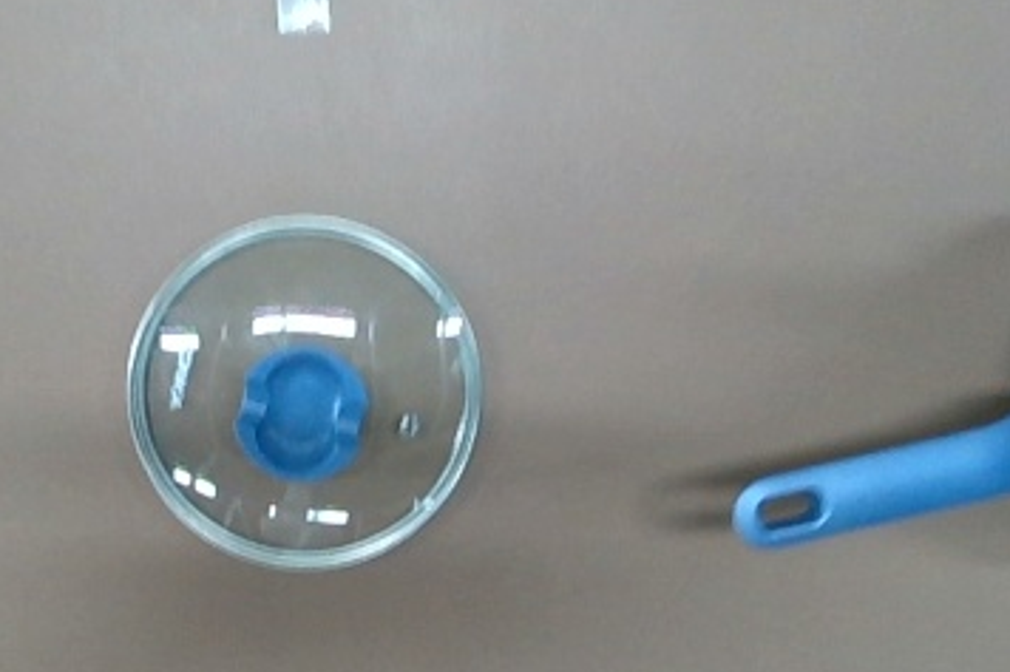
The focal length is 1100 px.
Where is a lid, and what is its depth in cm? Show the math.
Location: (304, 429)
Opposite edges: (180, 518), (427, 271)
Span in pixels = √((427 − 180)² + (518 − 271)²) = 349 px
Actual span ≈ 17.4 cm
Depth = focal length × actual span ÷ span in pixels = 1100 × 17.4 ÷ 349 = 54.8 cm
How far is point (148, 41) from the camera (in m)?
0.53
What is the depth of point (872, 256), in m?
0.54
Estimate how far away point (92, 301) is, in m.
0.54
